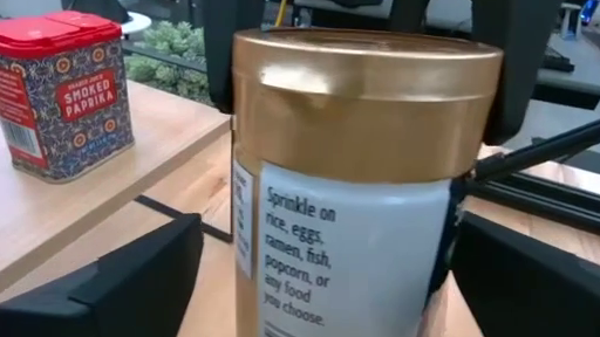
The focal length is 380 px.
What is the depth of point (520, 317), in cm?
7.5
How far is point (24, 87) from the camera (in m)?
0.19
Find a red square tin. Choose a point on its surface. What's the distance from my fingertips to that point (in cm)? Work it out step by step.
Where the fingertips would meet: at (324, 232), depth: about 11.0 cm
Red square tin: at (52, 91), depth: about 19.4 cm
Ahead = object depth - fingertip depth = 19.4 - 11.0 = 8.4 cm
Right of the fingertips: about -13.2 cm
Down from the fingertips: about -5.7 cm
Distance = sqrt(ahead^2 + right^2 + down^2) = sqrt(8.4^2 + (-13.2)^2 + (-5.7)^2) = 16.7 cm
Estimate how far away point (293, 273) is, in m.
0.09
